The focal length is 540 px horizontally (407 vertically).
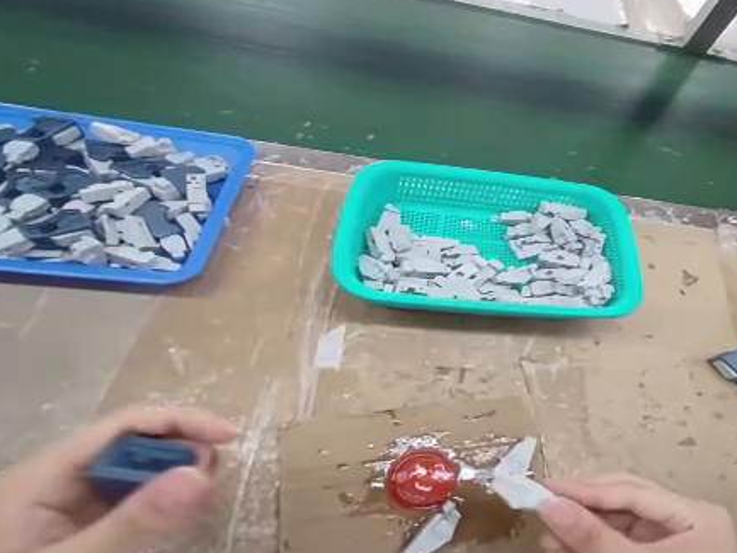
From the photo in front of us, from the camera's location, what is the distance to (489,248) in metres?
0.43

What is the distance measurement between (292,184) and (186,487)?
12.72 inches

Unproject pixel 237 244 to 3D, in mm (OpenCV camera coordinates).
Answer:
(-91, -33, 434)

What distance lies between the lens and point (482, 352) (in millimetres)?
385

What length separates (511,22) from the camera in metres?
0.67

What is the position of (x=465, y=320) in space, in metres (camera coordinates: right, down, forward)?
(0.072, 0.043, 0.395)

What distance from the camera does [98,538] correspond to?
0.675 feet

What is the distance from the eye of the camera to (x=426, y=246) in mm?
409

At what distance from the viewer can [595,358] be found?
383 mm

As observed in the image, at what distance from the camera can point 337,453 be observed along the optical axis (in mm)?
343

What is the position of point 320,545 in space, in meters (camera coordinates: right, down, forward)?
(-0.021, 0.188, 0.319)

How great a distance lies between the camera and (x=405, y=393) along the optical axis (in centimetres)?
36.7

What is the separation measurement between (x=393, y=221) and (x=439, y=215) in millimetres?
42

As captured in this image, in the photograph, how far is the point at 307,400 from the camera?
36.4 centimetres
